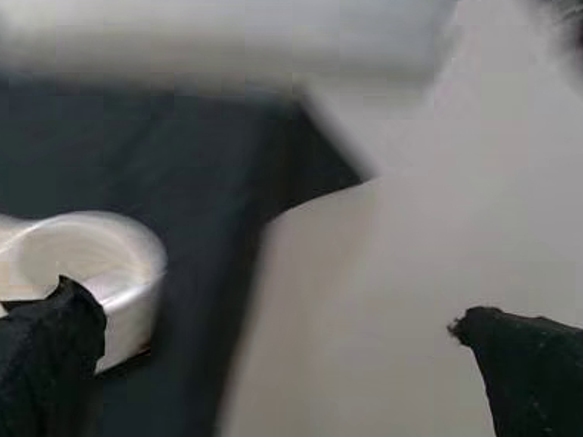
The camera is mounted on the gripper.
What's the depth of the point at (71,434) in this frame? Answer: ~8.4 cm
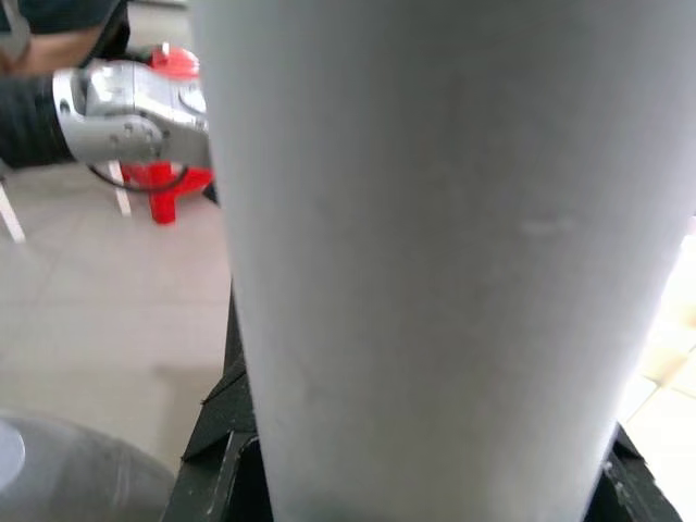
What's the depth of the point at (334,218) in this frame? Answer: ~4.5 cm
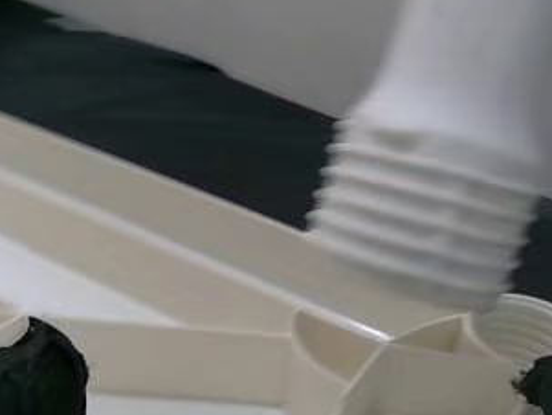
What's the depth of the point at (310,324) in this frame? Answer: ~27.0 cm
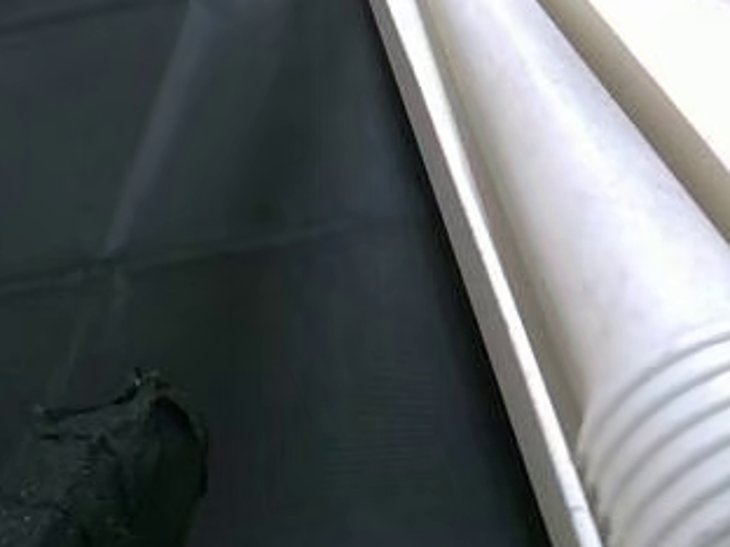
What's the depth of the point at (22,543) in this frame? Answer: ~7.0 cm
